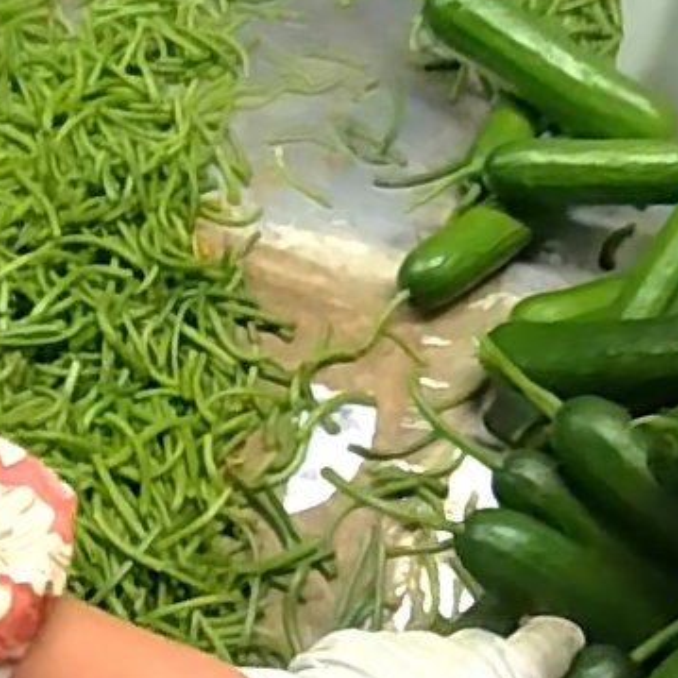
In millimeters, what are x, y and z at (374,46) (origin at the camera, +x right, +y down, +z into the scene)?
(17, -158, 616)

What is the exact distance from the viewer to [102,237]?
0.499 m

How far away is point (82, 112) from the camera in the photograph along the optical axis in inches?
21.36

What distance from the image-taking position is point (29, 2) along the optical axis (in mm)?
593

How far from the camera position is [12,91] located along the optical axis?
0.548 metres

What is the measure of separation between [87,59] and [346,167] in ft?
0.477

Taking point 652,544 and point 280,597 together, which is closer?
point 652,544

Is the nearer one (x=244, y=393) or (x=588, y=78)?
(x=244, y=393)

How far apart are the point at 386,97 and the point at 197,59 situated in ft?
0.337

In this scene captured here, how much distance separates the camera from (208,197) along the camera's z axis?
548mm

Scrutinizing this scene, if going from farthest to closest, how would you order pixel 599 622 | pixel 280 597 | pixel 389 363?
pixel 389 363
pixel 280 597
pixel 599 622

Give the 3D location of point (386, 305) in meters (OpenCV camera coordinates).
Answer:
(0.021, -0.015, 0.529)

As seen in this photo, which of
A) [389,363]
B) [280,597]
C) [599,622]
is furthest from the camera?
[389,363]

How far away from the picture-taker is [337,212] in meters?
0.561

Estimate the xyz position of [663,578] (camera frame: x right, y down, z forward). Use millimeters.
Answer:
(115, 87, 403)

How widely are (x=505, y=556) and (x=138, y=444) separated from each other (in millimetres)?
158

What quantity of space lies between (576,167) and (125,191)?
0.683 feet

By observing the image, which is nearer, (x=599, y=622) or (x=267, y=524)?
(x=599, y=622)

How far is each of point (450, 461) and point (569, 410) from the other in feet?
0.279

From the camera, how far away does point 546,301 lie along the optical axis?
0.514m

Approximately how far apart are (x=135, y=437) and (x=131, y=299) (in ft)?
0.231

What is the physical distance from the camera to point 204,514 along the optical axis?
454 mm

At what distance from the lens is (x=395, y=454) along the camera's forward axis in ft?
1.630
